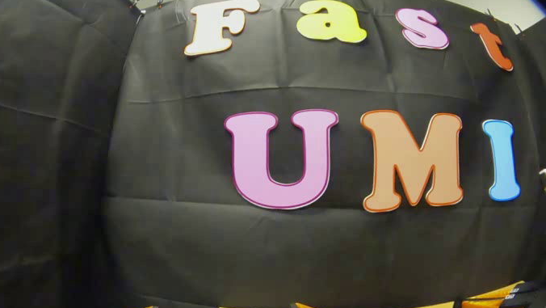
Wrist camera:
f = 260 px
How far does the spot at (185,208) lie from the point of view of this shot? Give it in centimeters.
65.9
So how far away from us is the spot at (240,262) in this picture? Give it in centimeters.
61.5
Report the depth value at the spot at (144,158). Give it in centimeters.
71.4
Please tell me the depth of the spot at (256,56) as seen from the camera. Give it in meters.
0.748
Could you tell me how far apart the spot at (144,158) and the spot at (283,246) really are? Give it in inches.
20.0
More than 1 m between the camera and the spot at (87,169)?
No
